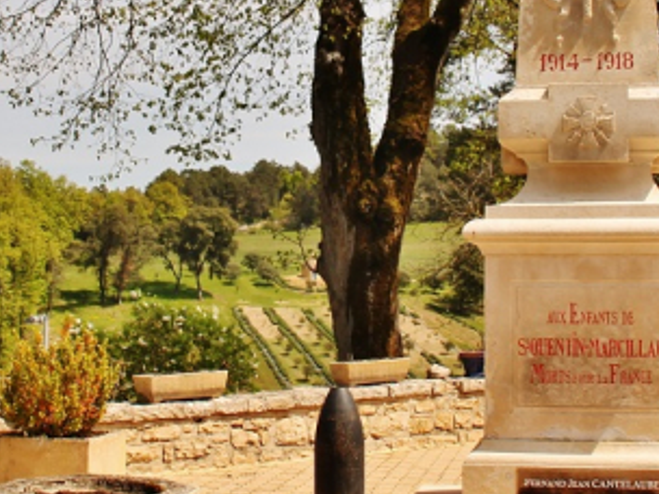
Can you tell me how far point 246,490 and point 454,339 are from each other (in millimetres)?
21179

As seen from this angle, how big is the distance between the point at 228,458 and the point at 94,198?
173 ft

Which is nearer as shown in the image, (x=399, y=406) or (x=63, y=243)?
(x=399, y=406)

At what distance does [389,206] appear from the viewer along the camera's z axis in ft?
43.9

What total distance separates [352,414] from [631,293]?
261 centimetres

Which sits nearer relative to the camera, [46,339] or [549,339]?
[549,339]

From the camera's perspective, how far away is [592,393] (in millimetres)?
6127

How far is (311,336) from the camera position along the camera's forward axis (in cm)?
3649

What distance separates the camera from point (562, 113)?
627 cm

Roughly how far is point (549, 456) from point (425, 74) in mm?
8286

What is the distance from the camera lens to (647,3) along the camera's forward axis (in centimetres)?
634

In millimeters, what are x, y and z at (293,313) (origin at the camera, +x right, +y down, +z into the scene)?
(-1195, 2183, 40813)

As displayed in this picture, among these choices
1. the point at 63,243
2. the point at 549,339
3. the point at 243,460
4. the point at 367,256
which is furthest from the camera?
the point at 63,243

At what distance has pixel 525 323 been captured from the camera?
6.19 meters

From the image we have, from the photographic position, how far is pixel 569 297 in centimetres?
613

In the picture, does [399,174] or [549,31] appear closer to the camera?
[549,31]

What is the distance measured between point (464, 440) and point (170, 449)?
366cm

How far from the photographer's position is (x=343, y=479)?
795 centimetres

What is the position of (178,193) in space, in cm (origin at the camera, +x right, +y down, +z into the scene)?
(-745, -265, 5987)

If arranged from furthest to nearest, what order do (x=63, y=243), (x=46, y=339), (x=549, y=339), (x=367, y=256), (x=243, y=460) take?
(x=63, y=243) → (x=367, y=256) → (x=243, y=460) → (x=46, y=339) → (x=549, y=339)

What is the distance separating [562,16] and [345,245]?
7392 millimetres

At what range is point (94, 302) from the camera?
2129 inches

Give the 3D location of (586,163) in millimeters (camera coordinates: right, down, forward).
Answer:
(1332, -434, 6258)
